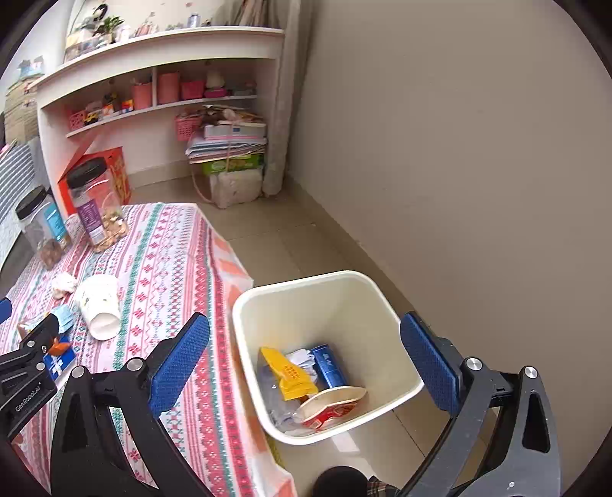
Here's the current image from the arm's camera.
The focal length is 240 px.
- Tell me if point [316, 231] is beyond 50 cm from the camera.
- Yes.
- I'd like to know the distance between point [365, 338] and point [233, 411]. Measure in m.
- 0.261 m.
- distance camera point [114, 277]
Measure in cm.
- 27.2 cm.
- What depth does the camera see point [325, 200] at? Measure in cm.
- 85.5 cm.
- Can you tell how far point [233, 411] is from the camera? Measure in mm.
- 204 mm.
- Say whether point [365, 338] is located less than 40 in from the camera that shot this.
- Yes.
